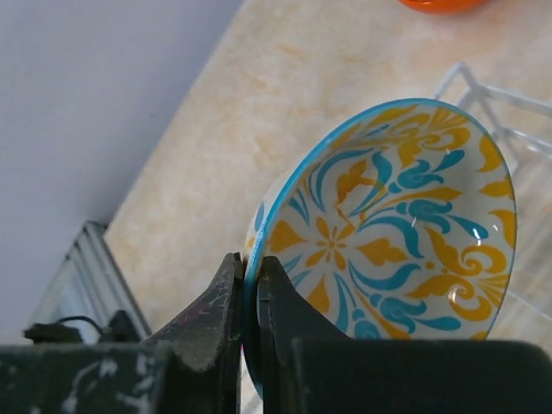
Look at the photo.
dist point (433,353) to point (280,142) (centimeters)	46
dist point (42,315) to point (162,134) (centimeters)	37
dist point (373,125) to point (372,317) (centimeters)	9
